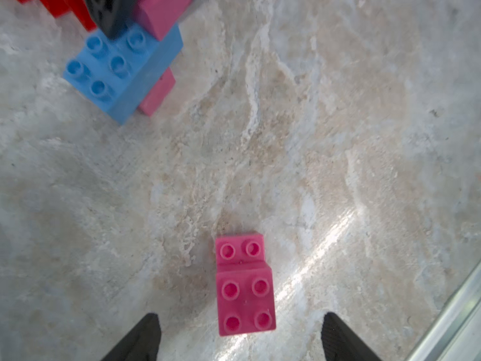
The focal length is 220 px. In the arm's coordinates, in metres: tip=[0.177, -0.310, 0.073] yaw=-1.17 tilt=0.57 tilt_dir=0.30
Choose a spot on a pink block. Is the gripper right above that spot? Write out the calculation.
Pink block: at (245, 290)
Where the gripper would land: (239, 303)
Gap right in the picture: about 0.003 m
Gap up in the picture: about 0.005 m
Picture right, in the arm's axes = (cos(yaw), sin(yaw)) = (cos(-1.17), sin(-1.17)) = (0.390, -0.921)
Picture up, in the arm's axes = (-sin(yaw), cos(yaw)) = (0.921, 0.390)
Move = gap right * picture right + gap up * picture up = 0.003 * (0.390, -0.921) + 0.005 * (0.921, 0.390) = (0.006, -0.001) m
Target = tip + move = (0.177, -0.310) + (0.006, -0.001) = (0.183, -0.311) m
Distance to move = sqrt(0.006^2 + (-0.001)^2) = 0.006 m
Lined up (within 0.02 m)? 0.006 < 0.02, so yes
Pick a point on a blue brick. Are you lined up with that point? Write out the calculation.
Blue brick: at (115, 70)
Where the gripper would land: (239, 303)
Gap right in the picture: about -0.066 m
Gap up in the picture: about 0.116 m
Picture right, in the arm's axes = (cos(yaw), sin(yaw)) = (cos(-1.17), sin(-1.17)) = (0.390, -0.921)
Picture up, in the arm's axes = (-sin(yaw), cos(yaw)) = (0.921, 0.390)
Move = gap right * picture right + gap up * picture up = -0.066 * (0.390, -0.921) + 0.116 * (0.921, 0.390) = (0.081, 0.106) m
Target = tip + move = (0.177, -0.310) + (0.081, 0.106) = (0.258, -0.204) m
Distance to move = sqrt(0.081^2 + 0.106^2) = 0.133 m
Lined up (within 0.02 m)? 0.133 >= 0.02, so no
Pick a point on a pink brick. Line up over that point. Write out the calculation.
Pink brick: at (165, 84)
Where the gripper would land: (239, 303)
Gap right in the picture: about -0.049 m
Gap up in the picture: about 0.130 m
Picture right, in the arm's axes = (cos(yaw), sin(yaw)) = (cos(-1.17), sin(-1.17)) = (0.390, -0.921)
Picture up, in the arm's axes = (-sin(yaw), cos(yaw)) = (0.921, 0.390)
Move = gap right * picture right + gap up * picture up = -0.049 * (0.390, -0.921) + 0.130 * (0.921, 0.390) = (0.101, 0.096) m
Target = tip + move = (0.177, -0.310) + (0.101, 0.096) = (0.278, -0.214) m
Distance to move = sqrt(0.101^2 + 0.096^2) = 0.139 m
Lined up to begin with (within 0.02 m)? 0.139 >= 0.02, so no
